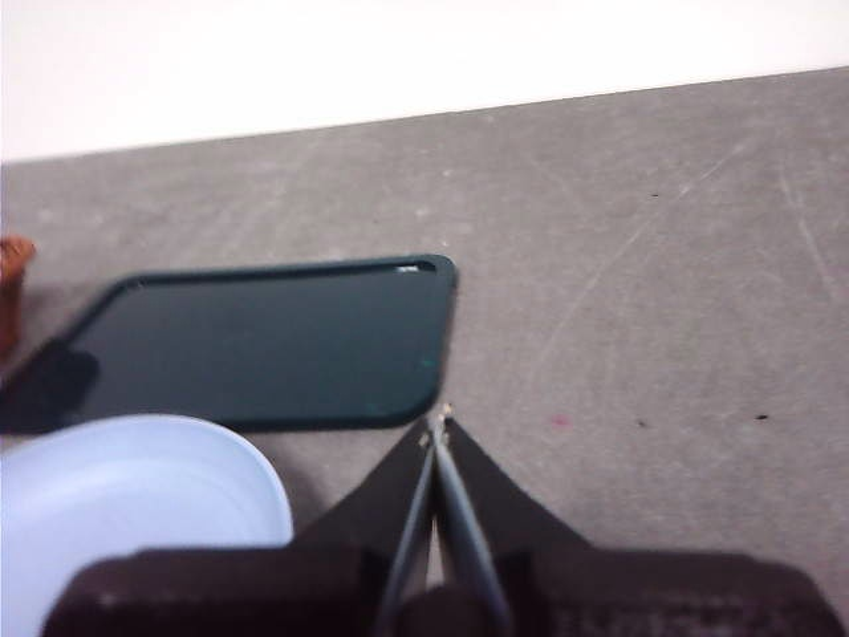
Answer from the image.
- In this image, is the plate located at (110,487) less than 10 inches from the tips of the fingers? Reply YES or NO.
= YES.
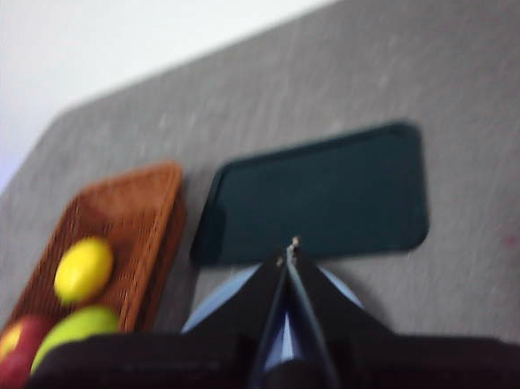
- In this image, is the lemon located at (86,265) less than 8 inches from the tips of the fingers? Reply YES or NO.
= NO.
